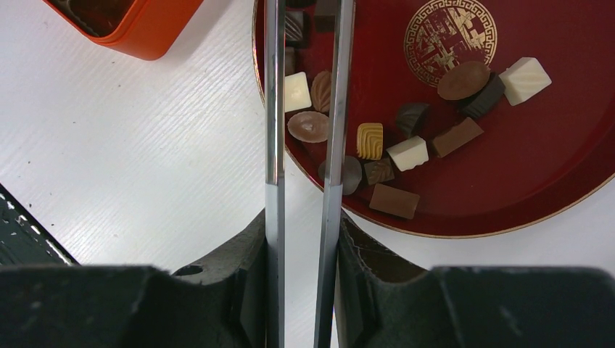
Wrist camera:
(1) To move the dark red plate at 539,161 toward the middle of the image, do I slide it left or right?
Solution: left
(2) With pixel x increasing to the right, is the image centre's x minus the dark red plate at 539,161's x-coordinate positive or negative?
Solution: negative
